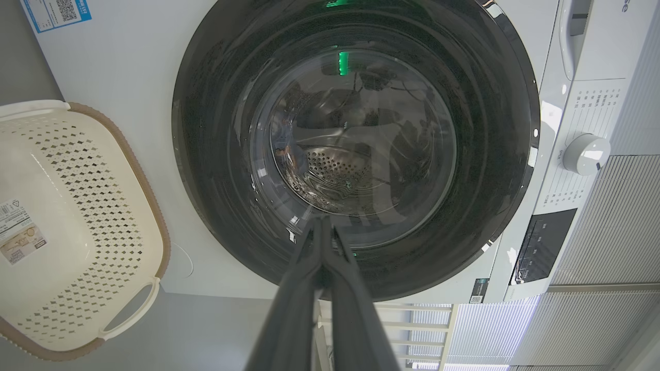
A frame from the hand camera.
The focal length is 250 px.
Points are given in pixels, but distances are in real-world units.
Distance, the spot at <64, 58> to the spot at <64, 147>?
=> 4.5 inches
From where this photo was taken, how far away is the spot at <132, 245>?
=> 14.3 inches
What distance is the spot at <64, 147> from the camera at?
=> 12.6 inches
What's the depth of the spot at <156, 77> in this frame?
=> 11.8 inches
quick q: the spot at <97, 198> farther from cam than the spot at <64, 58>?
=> Yes
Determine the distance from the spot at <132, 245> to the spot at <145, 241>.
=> 0.9 inches
